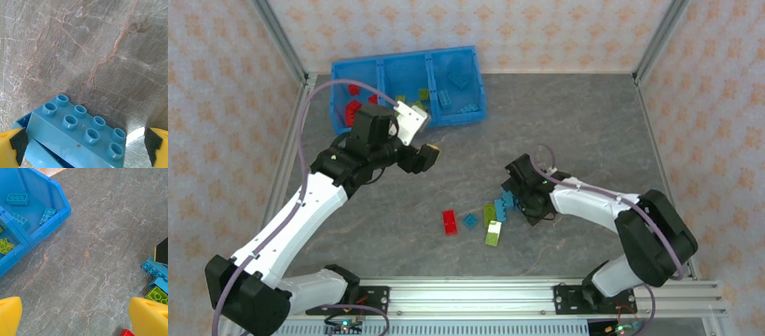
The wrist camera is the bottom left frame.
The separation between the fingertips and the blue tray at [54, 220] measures 299 mm.
